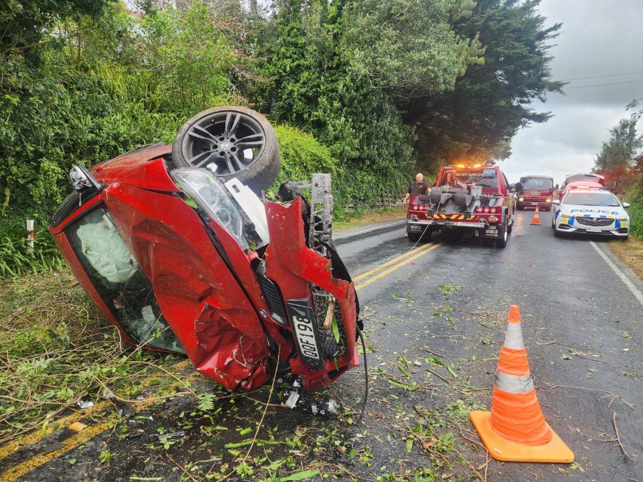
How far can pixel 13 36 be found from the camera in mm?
4594

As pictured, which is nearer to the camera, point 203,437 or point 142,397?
point 203,437

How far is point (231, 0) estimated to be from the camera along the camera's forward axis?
16.3m

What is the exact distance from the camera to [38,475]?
2131 millimetres

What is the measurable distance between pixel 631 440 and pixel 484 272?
15.9 feet

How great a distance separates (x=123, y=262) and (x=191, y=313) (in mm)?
990

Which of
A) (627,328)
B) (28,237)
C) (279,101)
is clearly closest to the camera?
(627,328)

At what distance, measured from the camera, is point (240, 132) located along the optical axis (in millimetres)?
4441

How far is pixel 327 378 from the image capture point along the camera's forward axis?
8.54 ft

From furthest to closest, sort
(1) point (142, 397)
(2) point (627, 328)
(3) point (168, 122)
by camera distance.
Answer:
(3) point (168, 122), (2) point (627, 328), (1) point (142, 397)

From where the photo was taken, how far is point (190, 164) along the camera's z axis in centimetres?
363

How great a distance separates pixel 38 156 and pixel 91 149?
37.2 inches

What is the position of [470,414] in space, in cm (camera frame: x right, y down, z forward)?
(108, 126, 281)

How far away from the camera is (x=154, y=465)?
223 cm

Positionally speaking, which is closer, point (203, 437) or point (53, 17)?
point (203, 437)

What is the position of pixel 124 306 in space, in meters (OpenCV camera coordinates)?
(-1.70, 0.56, 3.33)

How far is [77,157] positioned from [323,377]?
21.0 ft

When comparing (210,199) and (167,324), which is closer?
(210,199)

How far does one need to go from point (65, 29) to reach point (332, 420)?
27.7ft

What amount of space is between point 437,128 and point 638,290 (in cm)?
2194

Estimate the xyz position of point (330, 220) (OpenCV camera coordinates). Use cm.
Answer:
(5, -12, 231)

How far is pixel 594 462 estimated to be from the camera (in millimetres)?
2371

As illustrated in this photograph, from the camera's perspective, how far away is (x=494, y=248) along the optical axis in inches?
395
